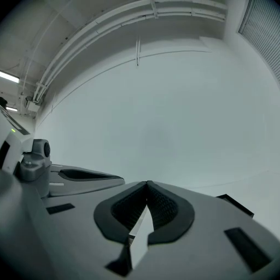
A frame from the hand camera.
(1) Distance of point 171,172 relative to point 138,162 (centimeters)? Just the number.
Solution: 26.7
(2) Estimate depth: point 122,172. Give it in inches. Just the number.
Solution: 27.0
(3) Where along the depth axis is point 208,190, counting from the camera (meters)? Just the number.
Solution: 0.432
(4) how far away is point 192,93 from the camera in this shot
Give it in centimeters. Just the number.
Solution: 52.4
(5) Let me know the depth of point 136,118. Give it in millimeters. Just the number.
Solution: 671
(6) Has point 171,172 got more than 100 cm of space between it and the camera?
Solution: no
